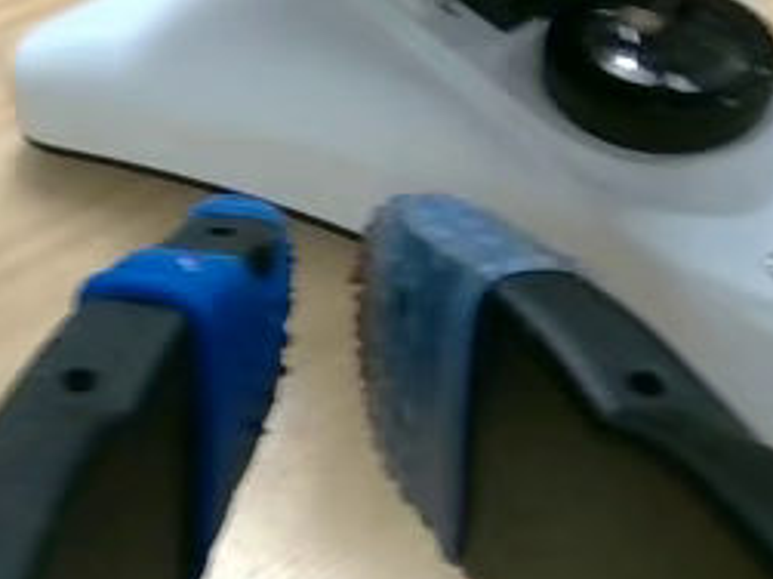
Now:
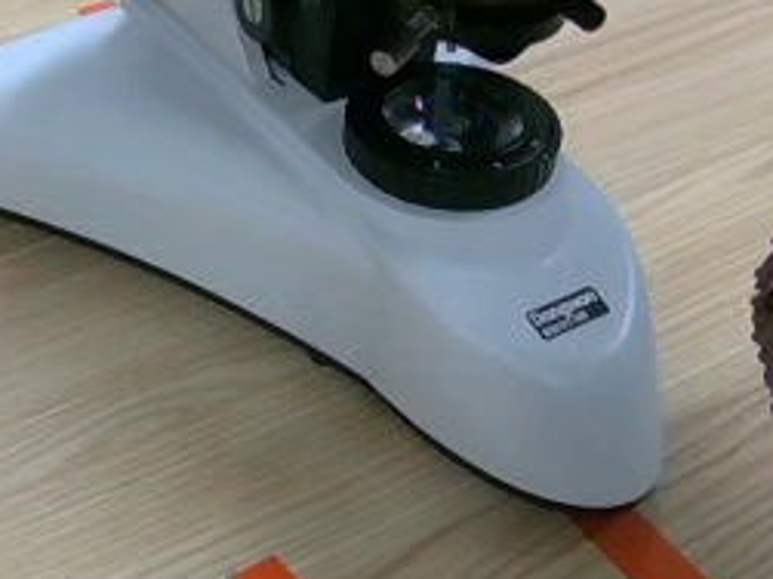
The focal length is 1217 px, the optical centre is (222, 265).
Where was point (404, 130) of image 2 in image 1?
[611, 65]
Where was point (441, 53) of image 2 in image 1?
out of view
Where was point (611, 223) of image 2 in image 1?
out of view
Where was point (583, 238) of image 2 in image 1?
out of view
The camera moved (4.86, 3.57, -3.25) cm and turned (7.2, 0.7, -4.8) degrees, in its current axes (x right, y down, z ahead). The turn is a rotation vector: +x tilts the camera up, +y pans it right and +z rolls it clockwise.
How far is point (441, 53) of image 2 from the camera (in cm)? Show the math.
In image 1: out of view, so can't triangulate
Estimated depth ≈ 39.2 cm
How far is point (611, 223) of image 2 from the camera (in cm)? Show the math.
In image 1: out of view, so can't triangulate
Estimated depth ≈ 36.5 cm
